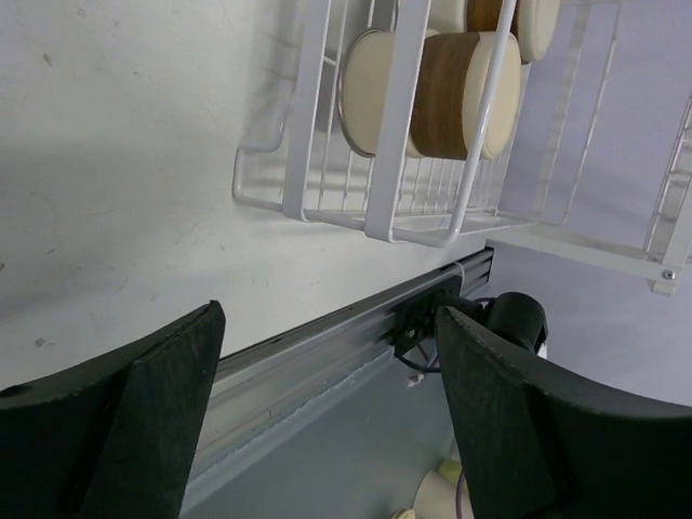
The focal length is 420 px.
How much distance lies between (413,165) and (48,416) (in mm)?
418

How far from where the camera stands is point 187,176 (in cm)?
22.7

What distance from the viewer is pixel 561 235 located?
18.12 inches

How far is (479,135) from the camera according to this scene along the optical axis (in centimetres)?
17.6

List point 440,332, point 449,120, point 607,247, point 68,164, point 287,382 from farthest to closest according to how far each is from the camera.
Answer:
point 607,247
point 287,382
point 449,120
point 68,164
point 440,332

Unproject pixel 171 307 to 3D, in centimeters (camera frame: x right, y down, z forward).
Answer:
(-9.8, 2.6, 23.9)

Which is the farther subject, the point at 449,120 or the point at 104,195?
the point at 449,120

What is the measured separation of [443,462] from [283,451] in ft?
2.051

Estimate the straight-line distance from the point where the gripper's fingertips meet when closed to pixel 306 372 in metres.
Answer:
0.235

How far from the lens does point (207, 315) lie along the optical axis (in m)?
0.133

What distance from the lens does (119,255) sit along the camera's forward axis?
20.6 centimetres

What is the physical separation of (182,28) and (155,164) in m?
0.067

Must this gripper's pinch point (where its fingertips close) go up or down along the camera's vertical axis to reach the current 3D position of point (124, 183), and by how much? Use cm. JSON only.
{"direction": "up", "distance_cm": 5.5}

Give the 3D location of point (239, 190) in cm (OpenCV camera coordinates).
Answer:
(-6.4, -4.4, 25.8)

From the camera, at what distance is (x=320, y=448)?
421 mm

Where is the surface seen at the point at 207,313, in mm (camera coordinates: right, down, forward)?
(-44, 16, 134)

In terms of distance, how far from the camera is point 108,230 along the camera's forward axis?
198 mm

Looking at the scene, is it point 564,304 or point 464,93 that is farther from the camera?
point 564,304

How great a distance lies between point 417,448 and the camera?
70.9cm

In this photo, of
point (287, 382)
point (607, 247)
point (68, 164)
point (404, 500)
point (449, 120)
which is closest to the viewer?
point (68, 164)

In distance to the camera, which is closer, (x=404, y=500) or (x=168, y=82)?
(x=168, y=82)

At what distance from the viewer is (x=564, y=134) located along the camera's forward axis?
710 millimetres

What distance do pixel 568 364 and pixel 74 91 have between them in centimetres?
83.5

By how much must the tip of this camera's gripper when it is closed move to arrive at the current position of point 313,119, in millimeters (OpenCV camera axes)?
(-10, -90, 64)

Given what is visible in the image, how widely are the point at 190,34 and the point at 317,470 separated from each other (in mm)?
397

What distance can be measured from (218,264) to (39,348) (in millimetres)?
101

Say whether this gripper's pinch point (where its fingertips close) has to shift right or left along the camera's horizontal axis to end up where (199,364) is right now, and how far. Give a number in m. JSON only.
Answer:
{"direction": "left", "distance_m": 0.037}
